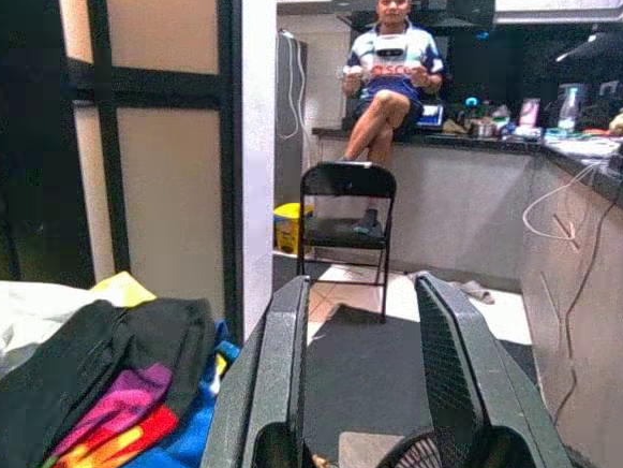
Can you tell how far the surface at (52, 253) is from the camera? Roughly 50.6 cm
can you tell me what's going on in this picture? a person sits on a kitchen counter with their legs crossed behind a black folding chair, with a pile of colorful clothes on the left and an open gripper in front.
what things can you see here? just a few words person, folding chair, counter, clothes, dark mat, cables, bottles
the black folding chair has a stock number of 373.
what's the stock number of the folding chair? the folding chair's stock number is 373.
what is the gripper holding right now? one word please nothing
